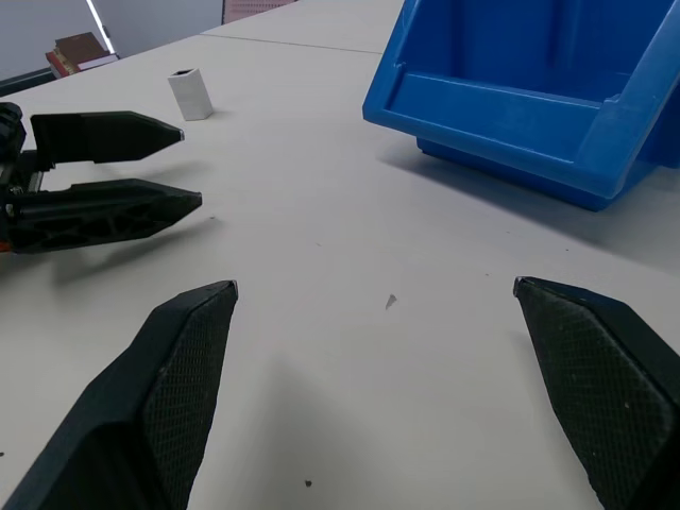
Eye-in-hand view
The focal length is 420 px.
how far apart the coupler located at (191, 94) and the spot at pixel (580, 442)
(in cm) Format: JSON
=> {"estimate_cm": 32.4}
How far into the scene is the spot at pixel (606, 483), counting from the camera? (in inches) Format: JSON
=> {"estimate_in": 2.7}
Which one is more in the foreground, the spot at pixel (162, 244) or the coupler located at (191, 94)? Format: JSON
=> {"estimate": "spot at pixel (162, 244)"}
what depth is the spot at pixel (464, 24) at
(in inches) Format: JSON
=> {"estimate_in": 8.0}
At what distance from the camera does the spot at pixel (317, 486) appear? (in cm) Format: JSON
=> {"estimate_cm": 10.1}
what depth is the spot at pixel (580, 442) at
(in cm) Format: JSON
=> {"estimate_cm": 7.5}
